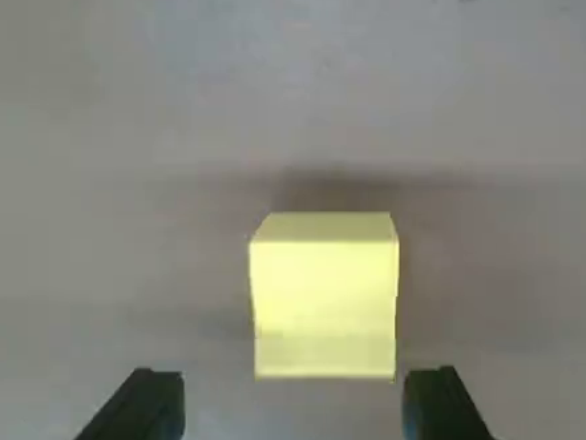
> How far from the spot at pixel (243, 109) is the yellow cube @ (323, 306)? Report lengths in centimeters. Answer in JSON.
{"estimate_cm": 10.8}
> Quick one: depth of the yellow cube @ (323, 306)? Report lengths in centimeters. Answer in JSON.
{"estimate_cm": 21.1}
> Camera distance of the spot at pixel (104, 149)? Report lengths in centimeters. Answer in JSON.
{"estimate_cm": 26.8}
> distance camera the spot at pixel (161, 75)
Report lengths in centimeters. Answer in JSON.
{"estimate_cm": 25.8}
